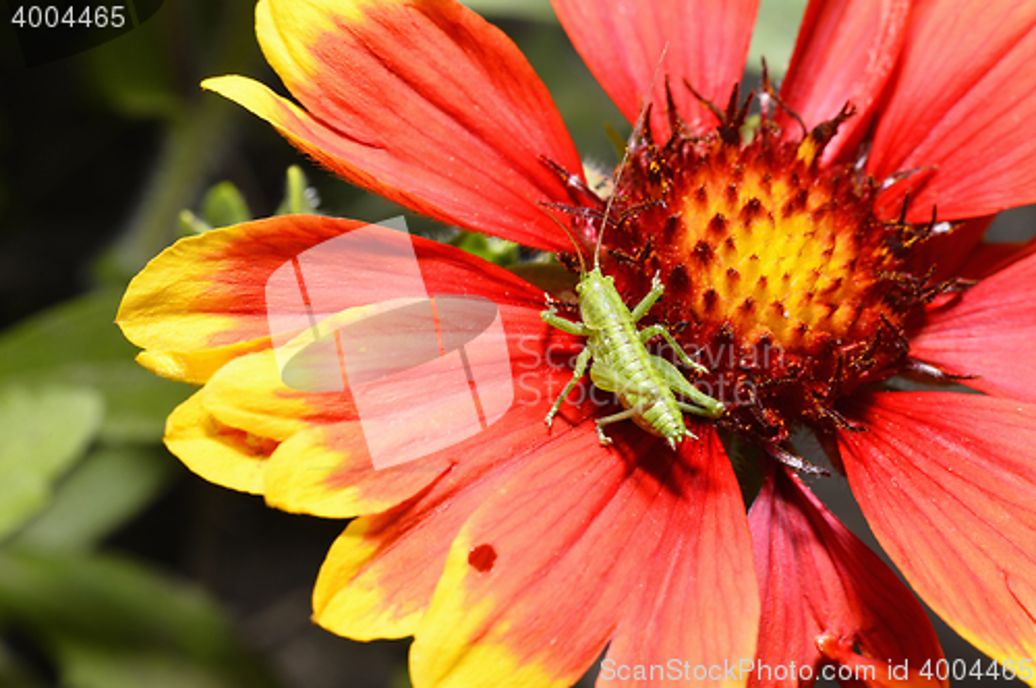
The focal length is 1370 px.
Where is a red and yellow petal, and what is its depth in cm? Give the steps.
Pixel: (245, 262)
Endpoints: (121, 311), (531, 287)
Span in pixels = √((531 − 121)² + (311 − 287)²) = 411 px
Physical span ≈ 2.5 cm
Distance from the camera = focal length × physical span ÷ span in pixels = 1370 × 2.5 ÷ 411 = 8.3 cm
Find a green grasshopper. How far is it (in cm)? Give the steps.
Pixel: (628, 345)
Endpoints: (666, 46), (674, 448)
Span in pixels = √((674 − 666)² + (448 − 46)²) = 402 px
Physical span ≈ 2.6 cm
Distance from the camera = focal length × physical span ÷ span in pixels = 1370 × 2.6 ÷ 402 = 8.9 cm
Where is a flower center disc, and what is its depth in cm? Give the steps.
Pixel: (763, 268)
Endpoints: (635, 148), (887, 376)
Span in pixels = √((887 − 635)² + (376 − 148)²) = 340 px
Physical span ≈ 2.4 cm
Distance from the camera = focal length × physical span ÷ span in pixels = 1370 × 2.4 ÷ 340 = 9.7 cm
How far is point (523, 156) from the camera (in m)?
0.095
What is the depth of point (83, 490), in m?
0.133
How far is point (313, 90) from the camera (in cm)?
8.8
